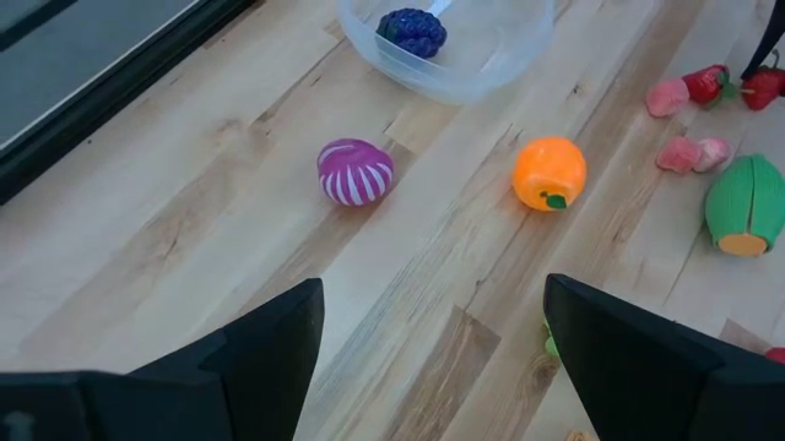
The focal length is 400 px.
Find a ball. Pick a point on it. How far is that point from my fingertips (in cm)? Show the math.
Where the fingertips would meet: pixel (433, 294), depth ~ 11.0 cm
Ball: pixel (356, 167), depth ~ 27.3 cm
Forward = object depth - fingertip depth = 27.3 - 11.0 = 16.3 cm
Right of the fingertips ~ -3.7 cm
Down from the fingertips ~ -5.9 cm
Total distance = sqrt(forward**2 + right**2 + down**2) = sqrt(16.3**2 + (-3.7)**2 + (-5.9)**2) = 17.7 cm
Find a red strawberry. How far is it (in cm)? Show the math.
Location: (709, 86)
Opposite edges: (703, 68), (716, 102)
Span in the image = sqrt((716 - 703)**2 + (102 - 68)**2) = 36 px
True span ~ 3.3 cm
Depth = focal length * true span / span in the image = 400 * 3.3 / 36 = 36.7 cm
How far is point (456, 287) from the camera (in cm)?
29.4
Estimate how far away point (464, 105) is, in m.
0.352
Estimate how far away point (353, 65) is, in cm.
36.2
